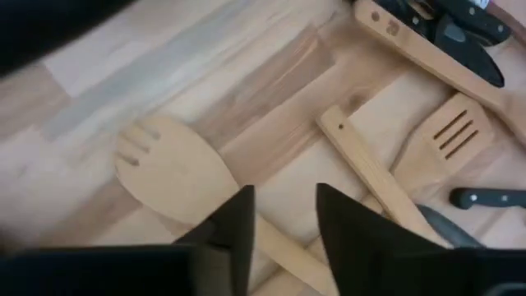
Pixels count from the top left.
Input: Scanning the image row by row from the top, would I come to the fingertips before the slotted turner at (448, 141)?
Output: No.
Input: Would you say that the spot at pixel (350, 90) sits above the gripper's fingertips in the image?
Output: Yes.
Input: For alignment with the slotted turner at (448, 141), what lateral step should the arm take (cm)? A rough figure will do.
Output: My estimate is 17 cm right.
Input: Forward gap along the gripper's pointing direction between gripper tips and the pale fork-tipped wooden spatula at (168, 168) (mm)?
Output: 80 mm ahead.
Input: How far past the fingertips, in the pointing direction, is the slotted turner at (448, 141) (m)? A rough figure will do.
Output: 0.15 m from the fingertips.
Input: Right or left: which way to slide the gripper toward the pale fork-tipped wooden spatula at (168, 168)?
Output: That's left.
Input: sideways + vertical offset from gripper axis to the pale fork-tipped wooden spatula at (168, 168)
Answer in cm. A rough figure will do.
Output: Move the gripper 8 cm left and 2 cm down.
